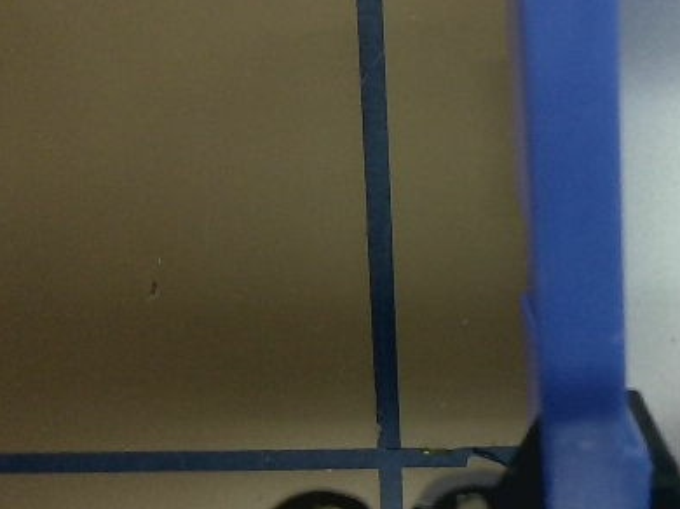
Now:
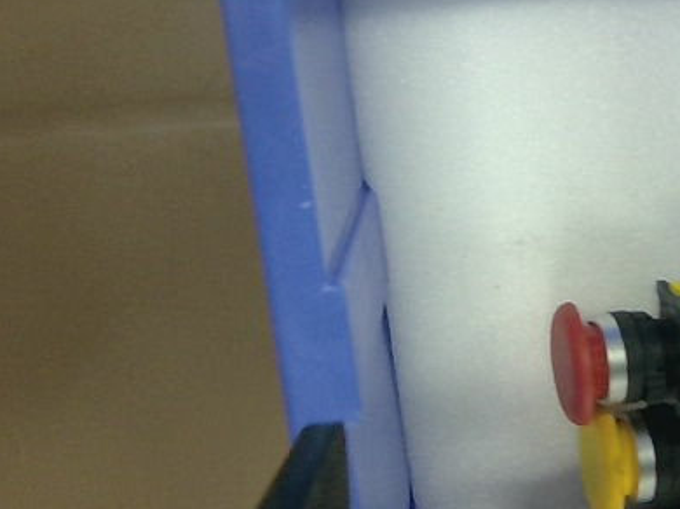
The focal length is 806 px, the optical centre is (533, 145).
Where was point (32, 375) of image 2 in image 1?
out of view
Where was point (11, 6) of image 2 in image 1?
out of view
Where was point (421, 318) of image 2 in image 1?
out of view
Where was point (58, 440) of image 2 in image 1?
out of view
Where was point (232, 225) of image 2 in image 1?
out of view
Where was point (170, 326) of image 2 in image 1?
out of view
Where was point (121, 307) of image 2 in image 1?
out of view
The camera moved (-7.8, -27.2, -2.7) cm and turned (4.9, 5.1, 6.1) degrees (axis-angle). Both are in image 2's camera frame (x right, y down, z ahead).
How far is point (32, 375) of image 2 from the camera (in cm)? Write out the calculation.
Same point in image 1: out of view, so can't triangulate
Depth ≈ 29.9 cm
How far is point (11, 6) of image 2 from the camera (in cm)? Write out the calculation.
Same point in image 1: out of view, so can't triangulate
Depth ≈ 27.9 cm
